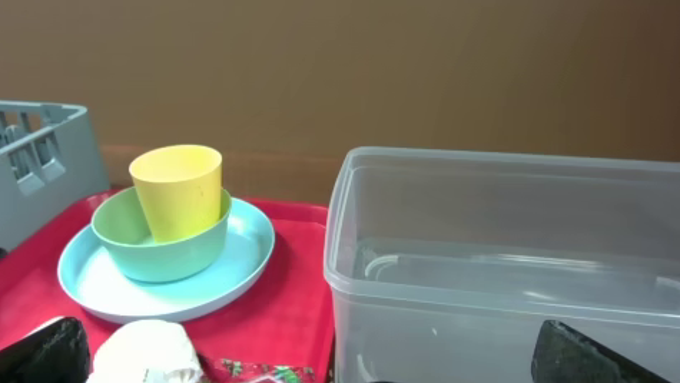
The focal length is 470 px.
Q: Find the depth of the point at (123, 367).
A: 26.9 cm.
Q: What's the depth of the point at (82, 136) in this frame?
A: 47.3 cm.
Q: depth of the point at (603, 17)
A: 51.5 cm.
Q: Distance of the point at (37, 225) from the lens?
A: 42.4 cm.
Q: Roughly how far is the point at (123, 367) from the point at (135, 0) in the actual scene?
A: 47.8 cm.
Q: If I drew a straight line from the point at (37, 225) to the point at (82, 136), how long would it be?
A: 10.4 cm.
